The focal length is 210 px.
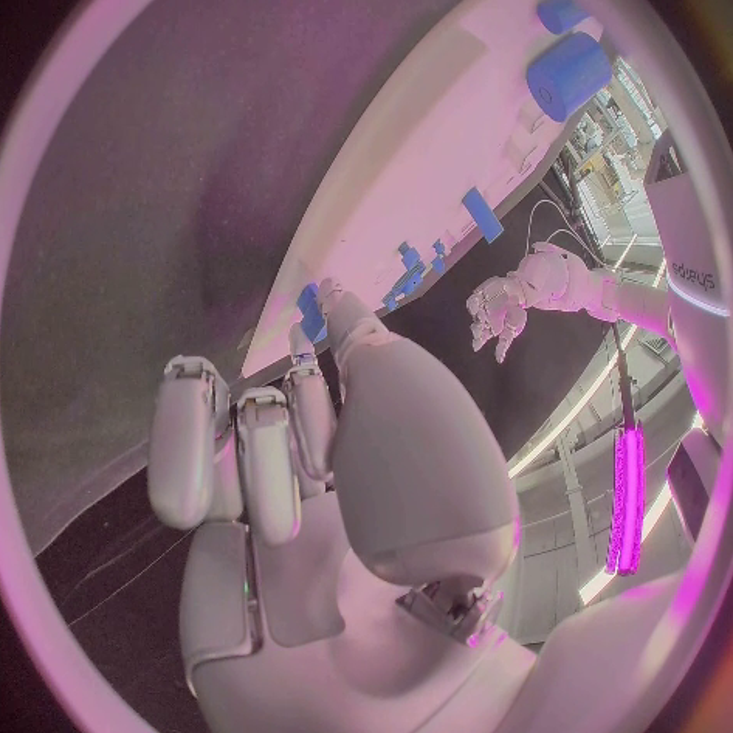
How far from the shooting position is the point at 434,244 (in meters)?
0.251

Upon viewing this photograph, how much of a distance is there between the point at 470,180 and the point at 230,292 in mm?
165

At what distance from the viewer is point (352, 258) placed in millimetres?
113

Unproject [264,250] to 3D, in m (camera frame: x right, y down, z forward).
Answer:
(-0.047, -0.043, 0.084)

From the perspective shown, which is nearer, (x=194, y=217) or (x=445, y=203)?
(x=194, y=217)

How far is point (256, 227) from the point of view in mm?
70

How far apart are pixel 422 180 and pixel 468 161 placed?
0.141ft

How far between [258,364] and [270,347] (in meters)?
0.020

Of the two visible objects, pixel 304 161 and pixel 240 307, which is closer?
pixel 304 161

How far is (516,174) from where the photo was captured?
0.201 m

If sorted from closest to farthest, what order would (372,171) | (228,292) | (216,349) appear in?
(372,171) → (228,292) → (216,349)

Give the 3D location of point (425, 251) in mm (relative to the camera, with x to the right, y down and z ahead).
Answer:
(82, -128, 268)

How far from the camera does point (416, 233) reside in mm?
144

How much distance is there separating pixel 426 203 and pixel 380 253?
0.040m

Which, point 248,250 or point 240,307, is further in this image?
point 240,307

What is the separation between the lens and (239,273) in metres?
0.083

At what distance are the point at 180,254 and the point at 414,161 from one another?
9.3 cm

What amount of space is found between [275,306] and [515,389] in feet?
4.370

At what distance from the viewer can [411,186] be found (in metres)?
0.085

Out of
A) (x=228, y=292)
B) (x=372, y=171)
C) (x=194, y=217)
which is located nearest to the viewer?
(x=194, y=217)

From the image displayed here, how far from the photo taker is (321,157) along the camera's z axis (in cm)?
6.3

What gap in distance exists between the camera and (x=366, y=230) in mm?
95

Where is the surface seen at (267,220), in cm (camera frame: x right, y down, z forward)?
(-4.0, -4.7, 7.1)
